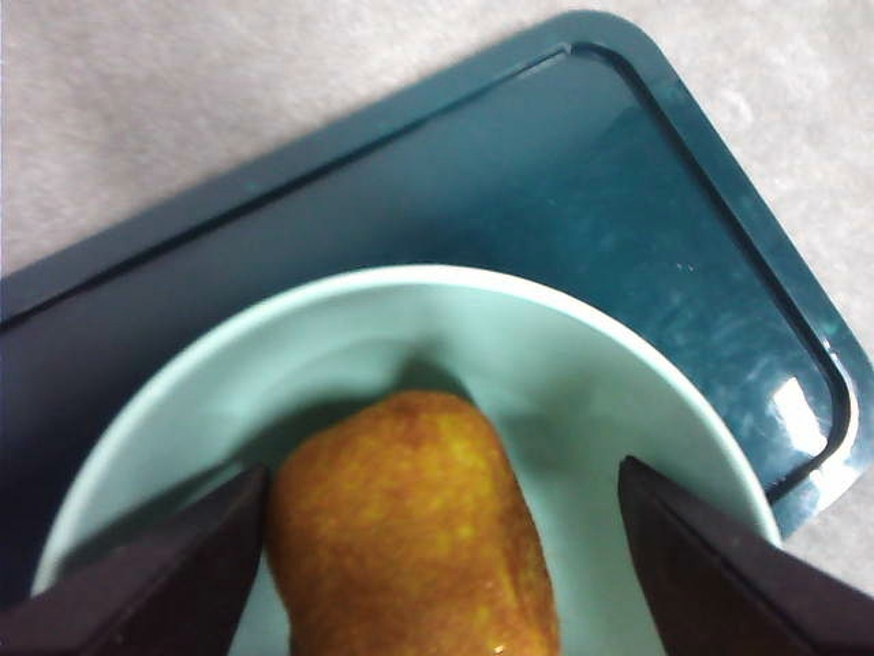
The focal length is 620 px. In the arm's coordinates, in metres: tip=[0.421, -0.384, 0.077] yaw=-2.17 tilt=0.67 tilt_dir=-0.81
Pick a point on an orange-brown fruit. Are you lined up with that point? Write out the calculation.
Orange-brown fruit: pixel (410, 526)
Spot straight below the gripper: (452, 477)
Error right in the picture ≈ -0.010 m
Error up in the picture ≈ -0.009 m
Picture right, in the arm's axes = (cos(yaw), sin(yaw)) = (cos(-2.17), sin(-2.17)) = (-0.564, -0.826)
Picture up, in the arm's axes = (-sin(yaw), cos(yaw)) = (0.826, -0.564)
Move = error right × picture right + error up × picture up = -0.010 × (-0.564, -0.826) + (-0.009) × (0.826, -0.564) = (-0.002, 0.013) m
New position = tip + move = (0.421, -0.384) + (-0.002, 0.013) = (0.419, -0.371) m
Distance to move = √((-0.002)² + 0.013²) = 0.013 m
Lined up (within 0.02 m)? 0.013 < 0.02, so yes
